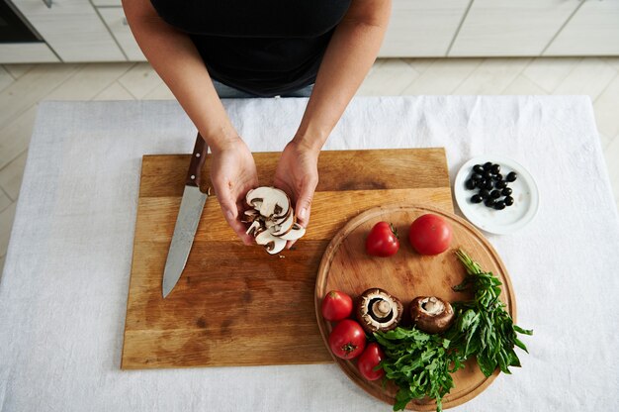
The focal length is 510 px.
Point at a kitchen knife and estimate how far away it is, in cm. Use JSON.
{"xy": [186, 218], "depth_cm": 88.3}
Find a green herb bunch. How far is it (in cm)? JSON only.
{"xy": [485, 322], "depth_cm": 78.0}
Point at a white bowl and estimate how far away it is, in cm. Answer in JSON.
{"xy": [509, 212], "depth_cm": 91.5}
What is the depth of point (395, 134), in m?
0.98
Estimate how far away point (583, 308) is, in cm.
86.9
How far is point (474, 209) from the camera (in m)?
0.92
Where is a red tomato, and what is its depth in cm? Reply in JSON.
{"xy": [430, 235], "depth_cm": 83.1}
